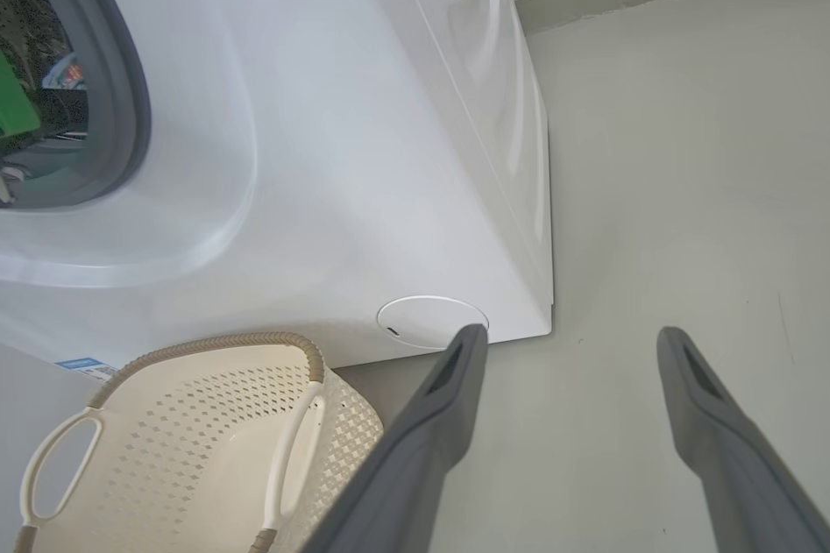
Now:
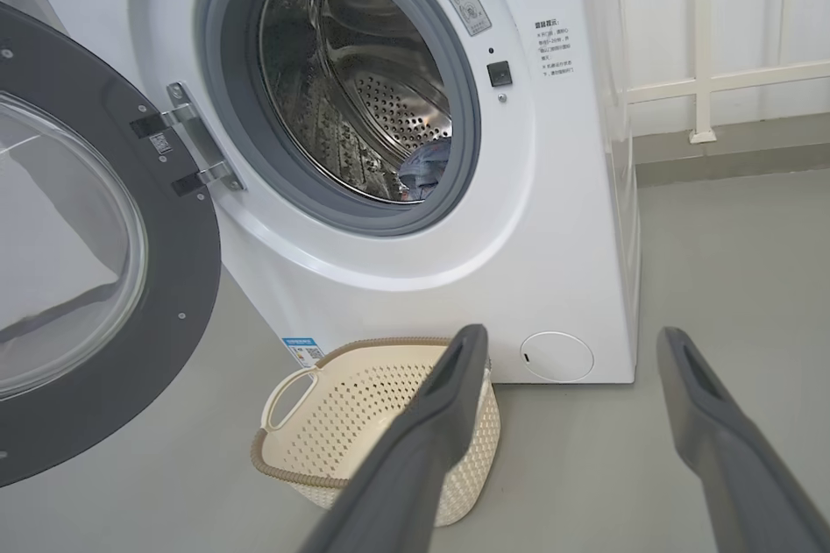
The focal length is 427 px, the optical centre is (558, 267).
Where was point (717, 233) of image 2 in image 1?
[644, 83]
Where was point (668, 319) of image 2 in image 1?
[590, 221]
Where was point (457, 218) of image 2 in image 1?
[172, 156]
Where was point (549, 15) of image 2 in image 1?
out of view
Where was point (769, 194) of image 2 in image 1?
[705, 17]
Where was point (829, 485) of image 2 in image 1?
[821, 444]
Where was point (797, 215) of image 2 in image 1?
[744, 41]
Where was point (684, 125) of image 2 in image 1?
out of view
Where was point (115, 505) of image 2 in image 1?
out of view
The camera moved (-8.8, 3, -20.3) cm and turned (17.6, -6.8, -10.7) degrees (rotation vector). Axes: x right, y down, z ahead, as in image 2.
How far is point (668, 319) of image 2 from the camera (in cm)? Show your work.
Match in image 1: (590, 221)
Lens distortion: small
With the camera's turn undone = (590, 221) rotated by (-17.6, 6.8, 10.7) degrees = (638, 365)
Disparity in y = 365 - 319 = 46 px
Pixels from centre = 365 - 267 = 98 px
Depth = (focal length * move down - pixels from centre * move ahead) / disparity = (427 * 3 - 98 * (-20.3)) / 46 = (1281 - (-1989.4)) / 46 = 3270.4 / 46 = 71.1 cm
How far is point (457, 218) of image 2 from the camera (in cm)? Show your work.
Match in image 1: (172, 156)
Lens distortion: too large to triangulate
Depth ≈ 50.6 cm
